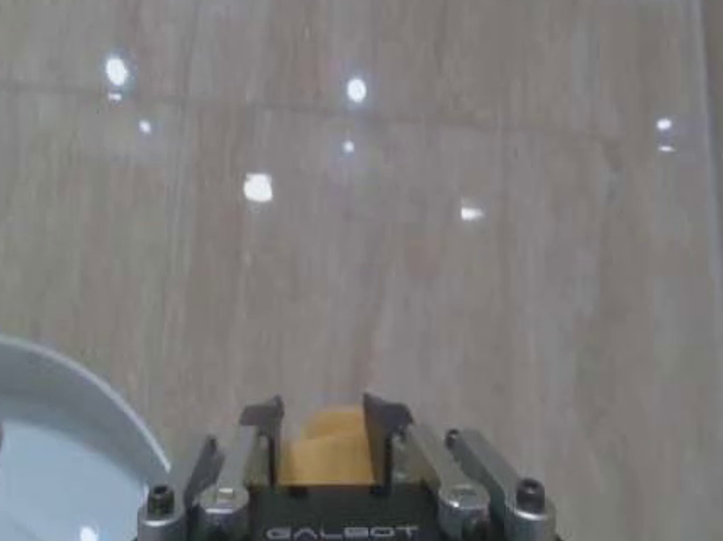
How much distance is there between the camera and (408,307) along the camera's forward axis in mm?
604

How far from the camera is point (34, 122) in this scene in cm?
60.0

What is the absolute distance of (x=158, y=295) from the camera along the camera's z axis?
576 mm

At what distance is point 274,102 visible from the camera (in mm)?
634

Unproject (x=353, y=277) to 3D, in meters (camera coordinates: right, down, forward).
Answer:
(-0.010, 0.005, 0.603)

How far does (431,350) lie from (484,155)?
0.595 feet

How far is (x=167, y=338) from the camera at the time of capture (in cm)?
56.8

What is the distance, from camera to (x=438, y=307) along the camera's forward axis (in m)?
0.607

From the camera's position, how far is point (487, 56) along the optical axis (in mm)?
668

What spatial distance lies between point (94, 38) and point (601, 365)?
63.8cm

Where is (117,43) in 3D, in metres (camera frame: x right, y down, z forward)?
(-0.292, -0.204, 0.628)

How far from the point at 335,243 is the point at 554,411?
10.40 inches

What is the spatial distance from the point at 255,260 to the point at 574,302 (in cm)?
34.7

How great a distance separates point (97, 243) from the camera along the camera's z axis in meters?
0.581

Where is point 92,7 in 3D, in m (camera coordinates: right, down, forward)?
(-0.327, -0.240, 0.633)

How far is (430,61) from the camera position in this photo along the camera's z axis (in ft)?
2.167

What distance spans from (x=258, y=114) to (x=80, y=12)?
241 millimetres

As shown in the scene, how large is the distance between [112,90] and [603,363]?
0.592 metres
